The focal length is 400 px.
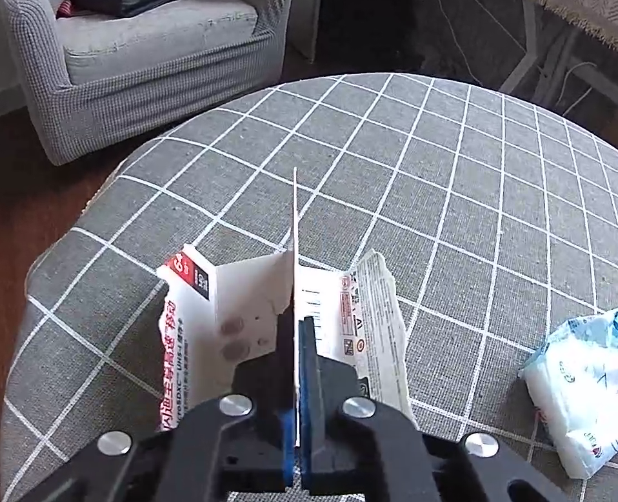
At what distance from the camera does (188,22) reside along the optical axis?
0.758 meters

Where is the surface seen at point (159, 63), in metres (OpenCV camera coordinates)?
(-0.331, -0.414, 0.766)

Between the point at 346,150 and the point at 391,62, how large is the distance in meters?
1.582

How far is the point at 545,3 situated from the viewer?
617 mm

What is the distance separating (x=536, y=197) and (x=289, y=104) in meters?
0.169

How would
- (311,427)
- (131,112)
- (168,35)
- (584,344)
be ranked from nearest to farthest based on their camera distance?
(311,427), (584,344), (168,35), (131,112)

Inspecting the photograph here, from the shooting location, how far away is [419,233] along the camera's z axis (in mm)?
187

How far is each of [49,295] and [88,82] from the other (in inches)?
29.44

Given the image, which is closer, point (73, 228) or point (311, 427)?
point (311, 427)

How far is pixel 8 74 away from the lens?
0.986m

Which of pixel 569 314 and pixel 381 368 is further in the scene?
pixel 569 314

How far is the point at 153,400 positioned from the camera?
0.123 metres

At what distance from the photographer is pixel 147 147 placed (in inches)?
8.36

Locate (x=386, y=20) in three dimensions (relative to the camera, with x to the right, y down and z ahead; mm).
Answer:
(322, -929, 1395)

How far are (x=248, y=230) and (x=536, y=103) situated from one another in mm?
1187

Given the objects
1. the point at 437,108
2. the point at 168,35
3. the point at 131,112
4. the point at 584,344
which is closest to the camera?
the point at 584,344

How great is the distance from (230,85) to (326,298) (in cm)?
93.8

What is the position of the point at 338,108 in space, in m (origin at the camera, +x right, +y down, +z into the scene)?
(0.020, -0.095, 0.251)

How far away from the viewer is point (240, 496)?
0.108 meters

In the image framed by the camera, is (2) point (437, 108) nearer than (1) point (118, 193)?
No

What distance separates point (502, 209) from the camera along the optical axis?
0.205m

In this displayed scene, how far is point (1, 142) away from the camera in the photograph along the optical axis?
3.232 feet

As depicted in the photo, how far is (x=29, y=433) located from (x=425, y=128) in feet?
0.893
